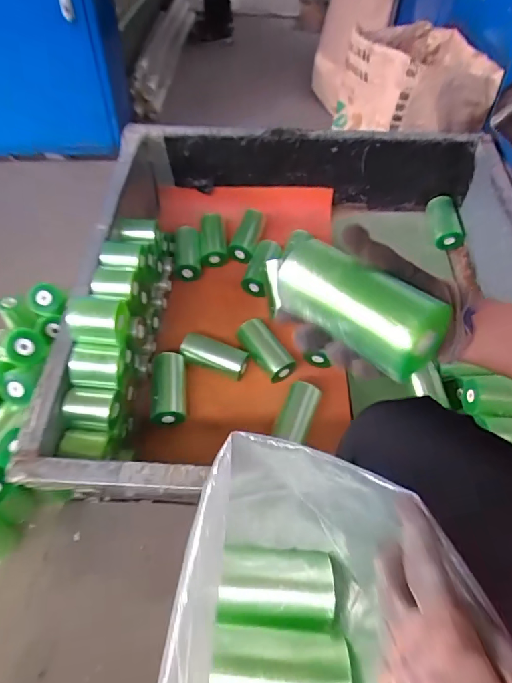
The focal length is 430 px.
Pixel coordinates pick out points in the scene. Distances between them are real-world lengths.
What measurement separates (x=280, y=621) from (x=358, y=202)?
0.95 m

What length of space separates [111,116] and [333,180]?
727 mm

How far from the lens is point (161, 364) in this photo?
78.7cm

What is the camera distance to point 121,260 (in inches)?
29.62

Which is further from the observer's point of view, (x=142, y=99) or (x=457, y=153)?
(x=142, y=99)

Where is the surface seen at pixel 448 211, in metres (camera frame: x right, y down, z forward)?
(0.456, -0.308, 1.020)

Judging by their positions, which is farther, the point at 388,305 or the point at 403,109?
the point at 403,109

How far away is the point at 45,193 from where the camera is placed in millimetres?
1566

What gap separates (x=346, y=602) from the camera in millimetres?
392

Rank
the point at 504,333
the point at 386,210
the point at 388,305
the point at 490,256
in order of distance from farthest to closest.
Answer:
the point at 386,210 → the point at 490,256 → the point at 504,333 → the point at 388,305

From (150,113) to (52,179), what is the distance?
0.50 m

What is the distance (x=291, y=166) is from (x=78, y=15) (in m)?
0.67

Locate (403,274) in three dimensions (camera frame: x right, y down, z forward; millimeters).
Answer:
(114, -52, 335)

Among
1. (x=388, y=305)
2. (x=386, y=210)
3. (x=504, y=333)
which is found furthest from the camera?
(x=386, y=210)

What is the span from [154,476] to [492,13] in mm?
1228

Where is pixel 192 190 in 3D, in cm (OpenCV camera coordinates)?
(-15.6, -36.8, 105.3)

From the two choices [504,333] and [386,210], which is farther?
[386,210]

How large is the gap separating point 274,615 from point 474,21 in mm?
1345

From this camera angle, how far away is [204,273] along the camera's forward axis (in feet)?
3.17

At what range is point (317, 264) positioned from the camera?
324 mm

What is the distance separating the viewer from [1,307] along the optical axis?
0.83 metres

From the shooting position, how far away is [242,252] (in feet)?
3.19

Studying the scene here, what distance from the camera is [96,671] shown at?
56.6cm
